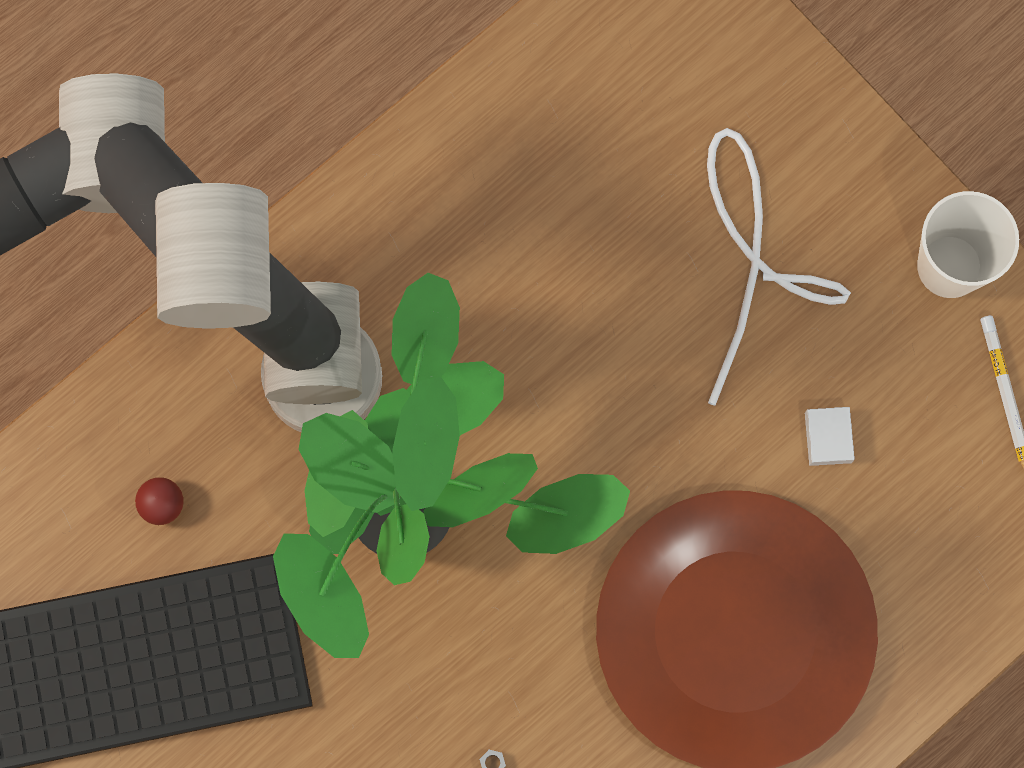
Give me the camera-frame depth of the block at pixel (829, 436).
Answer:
211 cm.
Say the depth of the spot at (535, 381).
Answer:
213 cm.
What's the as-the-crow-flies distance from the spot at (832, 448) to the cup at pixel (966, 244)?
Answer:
22 cm.
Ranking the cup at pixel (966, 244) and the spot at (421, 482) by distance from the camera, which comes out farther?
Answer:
The cup at pixel (966, 244).
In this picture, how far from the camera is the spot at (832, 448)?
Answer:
211 cm.
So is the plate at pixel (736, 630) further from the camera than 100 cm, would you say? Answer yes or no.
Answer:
Yes.
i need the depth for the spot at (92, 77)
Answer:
180 cm.
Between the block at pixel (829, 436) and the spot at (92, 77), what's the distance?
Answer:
70 cm.
